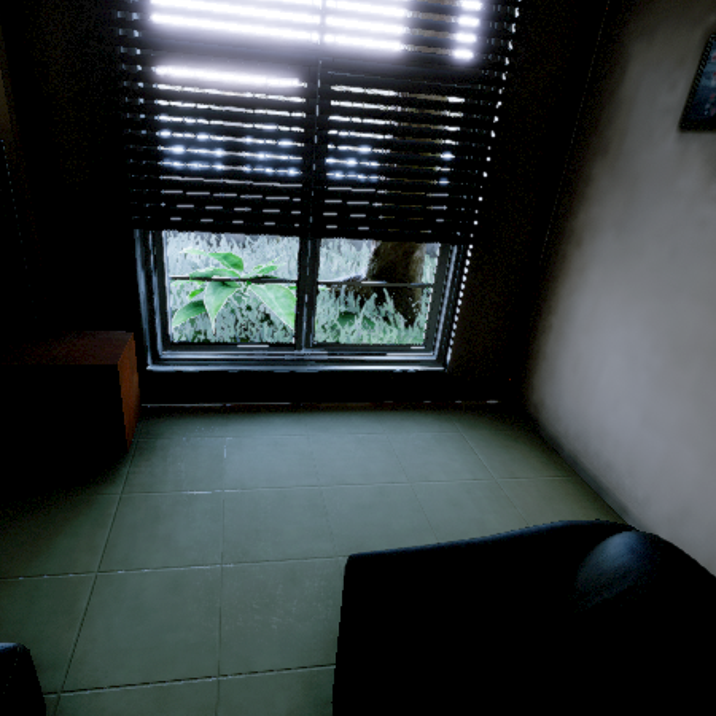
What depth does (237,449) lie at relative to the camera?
2874 mm

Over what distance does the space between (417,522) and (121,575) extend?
4.43 feet

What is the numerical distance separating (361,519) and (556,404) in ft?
5.04

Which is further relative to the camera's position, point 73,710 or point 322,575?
point 322,575

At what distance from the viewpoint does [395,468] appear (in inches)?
113

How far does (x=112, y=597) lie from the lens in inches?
73.6

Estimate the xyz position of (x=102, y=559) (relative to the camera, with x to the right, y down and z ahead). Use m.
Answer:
(-1.08, 0.85, 2.03)

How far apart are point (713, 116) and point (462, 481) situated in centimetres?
199

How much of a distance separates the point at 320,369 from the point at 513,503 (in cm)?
142

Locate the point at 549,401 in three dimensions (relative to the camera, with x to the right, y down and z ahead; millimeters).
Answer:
(1212, 286, 3321)

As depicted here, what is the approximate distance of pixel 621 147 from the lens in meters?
2.79

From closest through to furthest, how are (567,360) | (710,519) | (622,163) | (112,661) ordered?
(112,661) → (710,519) → (622,163) → (567,360)

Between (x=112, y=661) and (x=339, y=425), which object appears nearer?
(x=112, y=661)

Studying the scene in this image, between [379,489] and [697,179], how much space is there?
2023mm

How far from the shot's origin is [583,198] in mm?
3072

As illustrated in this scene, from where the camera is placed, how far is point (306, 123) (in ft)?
8.94

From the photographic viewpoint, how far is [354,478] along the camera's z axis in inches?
108

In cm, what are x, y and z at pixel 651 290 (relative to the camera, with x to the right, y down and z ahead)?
(140, -32, 257)

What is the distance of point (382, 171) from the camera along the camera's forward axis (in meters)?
2.92

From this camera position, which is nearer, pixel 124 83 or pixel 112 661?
pixel 112 661

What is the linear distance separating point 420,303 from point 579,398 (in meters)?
3.79

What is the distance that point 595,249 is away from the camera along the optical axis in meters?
2.95

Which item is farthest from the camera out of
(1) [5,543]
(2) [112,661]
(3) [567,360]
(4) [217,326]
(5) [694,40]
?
(4) [217,326]
